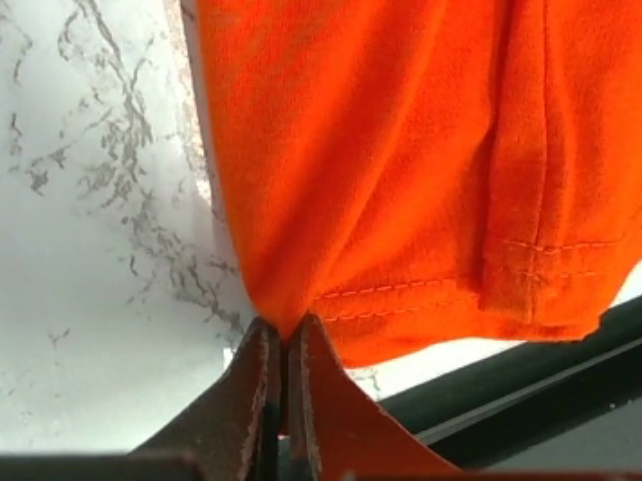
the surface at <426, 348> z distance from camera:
0.175 m
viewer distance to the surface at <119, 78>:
0.116 m
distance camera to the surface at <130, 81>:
0.117 m
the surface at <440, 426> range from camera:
0.199 m
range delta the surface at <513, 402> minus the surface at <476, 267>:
0.049 m
